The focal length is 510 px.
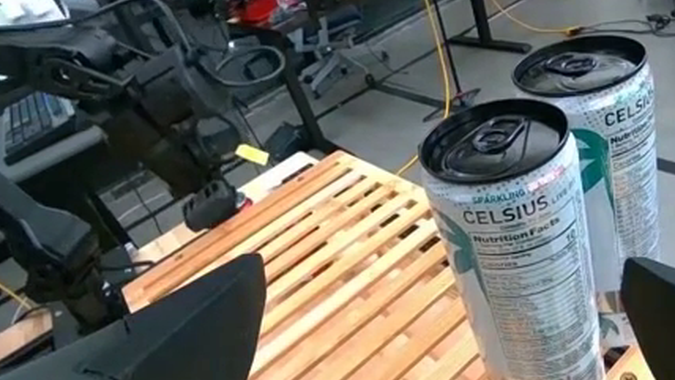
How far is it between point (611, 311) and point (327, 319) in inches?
7.72

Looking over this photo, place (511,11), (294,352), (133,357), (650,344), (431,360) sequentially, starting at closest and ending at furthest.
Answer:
(133,357), (650,344), (431,360), (294,352), (511,11)

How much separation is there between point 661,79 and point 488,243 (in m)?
2.645

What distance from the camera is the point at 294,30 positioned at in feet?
8.384

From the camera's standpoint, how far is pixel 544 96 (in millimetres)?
193

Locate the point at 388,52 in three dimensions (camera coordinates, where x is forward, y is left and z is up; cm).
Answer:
(381.8, -39.4, 103.1)

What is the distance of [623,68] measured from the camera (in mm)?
187

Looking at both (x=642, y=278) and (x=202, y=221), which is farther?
(x=202, y=221)

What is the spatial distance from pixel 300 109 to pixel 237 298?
2.915m

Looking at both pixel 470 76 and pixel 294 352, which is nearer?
pixel 294 352

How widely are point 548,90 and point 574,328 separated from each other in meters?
0.097

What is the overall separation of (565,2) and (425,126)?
5.724 feet

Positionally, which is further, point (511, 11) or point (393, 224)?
point (511, 11)

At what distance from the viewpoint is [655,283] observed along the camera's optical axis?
87 millimetres

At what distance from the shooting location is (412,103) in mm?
3033

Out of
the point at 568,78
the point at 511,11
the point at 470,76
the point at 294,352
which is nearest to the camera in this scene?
the point at 568,78

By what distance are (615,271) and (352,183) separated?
31.1 cm

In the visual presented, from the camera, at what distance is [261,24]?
2612mm

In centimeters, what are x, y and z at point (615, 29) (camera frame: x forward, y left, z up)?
(286.8, -167.6, 97.4)

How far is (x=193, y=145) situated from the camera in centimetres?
58.4

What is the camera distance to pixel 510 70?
2901 mm

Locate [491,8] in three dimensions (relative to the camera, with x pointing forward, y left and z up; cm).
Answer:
(392.4, -122.5, 144.5)

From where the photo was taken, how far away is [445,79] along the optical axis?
10.106ft
